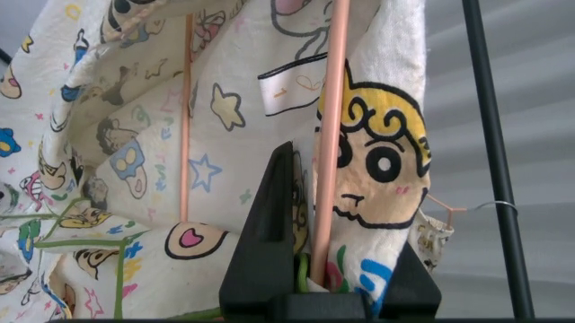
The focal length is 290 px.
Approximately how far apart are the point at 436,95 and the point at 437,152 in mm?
228

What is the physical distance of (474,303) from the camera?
36.51 inches

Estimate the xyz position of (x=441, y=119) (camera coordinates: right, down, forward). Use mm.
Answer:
(602, -157, 1098)

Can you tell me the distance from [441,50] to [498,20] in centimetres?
19.5

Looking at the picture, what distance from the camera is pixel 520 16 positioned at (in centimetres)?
97.4

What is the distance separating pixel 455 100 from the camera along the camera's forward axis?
1.077 metres

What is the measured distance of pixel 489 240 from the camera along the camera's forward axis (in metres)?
0.942

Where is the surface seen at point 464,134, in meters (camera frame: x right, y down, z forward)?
(0.655, -0.097, 1.042)

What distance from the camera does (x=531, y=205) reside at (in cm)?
88.7

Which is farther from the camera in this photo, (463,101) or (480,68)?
(463,101)

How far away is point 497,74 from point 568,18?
0.775ft

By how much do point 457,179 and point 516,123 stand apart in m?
0.257

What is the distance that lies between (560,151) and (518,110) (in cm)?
17.1

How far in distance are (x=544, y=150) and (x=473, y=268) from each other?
43.9 cm

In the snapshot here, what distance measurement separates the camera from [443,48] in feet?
3.683

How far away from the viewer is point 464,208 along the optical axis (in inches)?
39.50

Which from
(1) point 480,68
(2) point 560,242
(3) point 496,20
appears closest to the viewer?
(1) point 480,68

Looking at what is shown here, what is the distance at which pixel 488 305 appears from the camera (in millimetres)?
911

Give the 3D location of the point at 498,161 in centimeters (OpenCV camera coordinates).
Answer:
(41.8, 0.2, 55.6)

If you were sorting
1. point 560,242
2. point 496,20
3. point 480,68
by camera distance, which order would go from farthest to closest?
point 496,20 > point 560,242 > point 480,68

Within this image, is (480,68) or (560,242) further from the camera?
(560,242)

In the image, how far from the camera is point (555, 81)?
894 mm

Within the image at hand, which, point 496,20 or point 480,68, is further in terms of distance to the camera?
point 496,20
